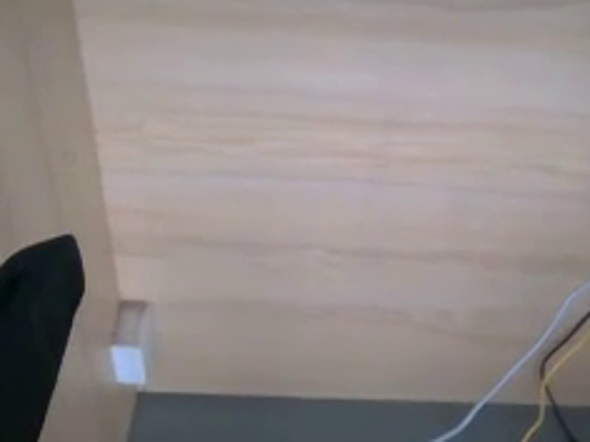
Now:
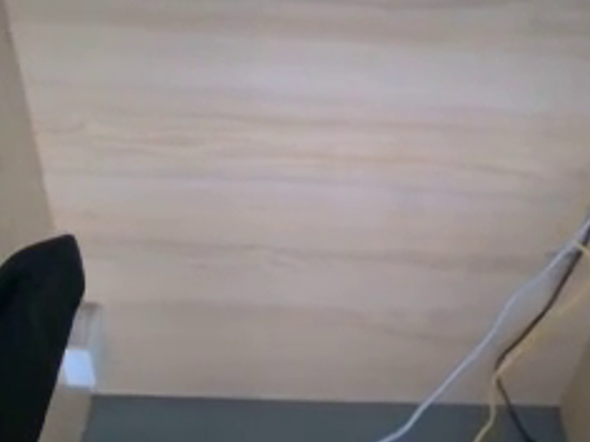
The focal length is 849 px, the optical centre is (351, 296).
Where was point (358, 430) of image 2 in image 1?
[407, 430]
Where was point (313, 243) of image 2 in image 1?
[366, 242]
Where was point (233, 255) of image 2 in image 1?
[286, 254]
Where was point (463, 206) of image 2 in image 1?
[518, 205]
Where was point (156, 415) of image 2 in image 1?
[201, 413]
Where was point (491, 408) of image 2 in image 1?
[540, 408]
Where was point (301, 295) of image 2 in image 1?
[351, 294]
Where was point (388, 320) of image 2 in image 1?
[436, 320]
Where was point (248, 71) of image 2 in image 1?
[311, 70]
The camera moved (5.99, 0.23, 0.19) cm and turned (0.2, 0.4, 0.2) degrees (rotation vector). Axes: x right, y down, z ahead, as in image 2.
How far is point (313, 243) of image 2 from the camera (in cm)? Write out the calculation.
Same point in image 1: (366, 242)
Lens distortion: small
Corrected for the turn = (366, 242) rotated by (-0.2, -0.4, -0.2) degrees = (360, 245)
Parallax in x = 360 - 313 = 47 px
Pixels from centre = 360 - 351 = 9 px
Depth = (focal length · move right - pixels from centre · move ahead) / parallax = (849 · 5.99 - 9 · 0.19) / 47 = (5085.51 - 1.71) / 47 = 5083.8 / 47 = 108.2 cm
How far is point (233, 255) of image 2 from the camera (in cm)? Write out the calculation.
Same point in image 1: (286, 254)
Lens distortion: small
Corrected for the turn = (286, 254) rotated by (-0.2, -0.4, -0.2) degrees = (280, 257)
Parallax in x = 280 - 233 = 47 px
Pixels from centre = 280 - 351 = -71 px
Depth = (focal length · move right - pixels from centre · move ahead) / parallax = (849 · 5.99 - (-71) · 0.19) / 47 = (5085.51 - (-13.49)) / 47 = 5099 / 47 = 108.5 cm
